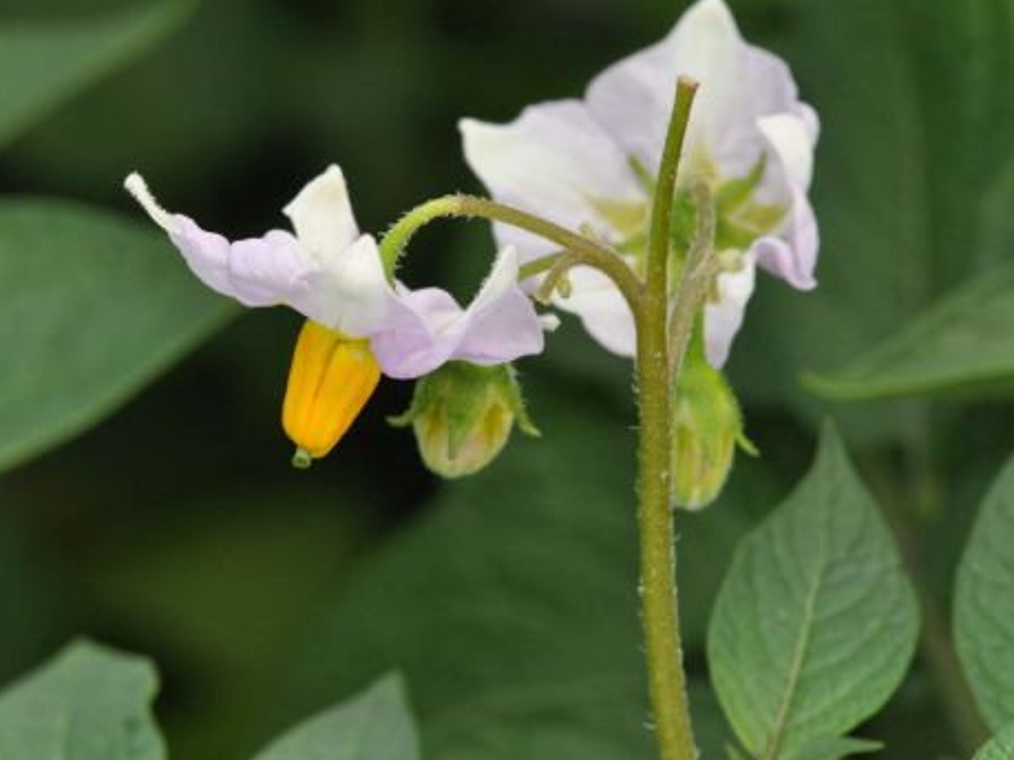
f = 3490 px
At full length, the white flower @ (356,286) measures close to 26 millimetres.
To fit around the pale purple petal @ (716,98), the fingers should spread 14 millimetres.
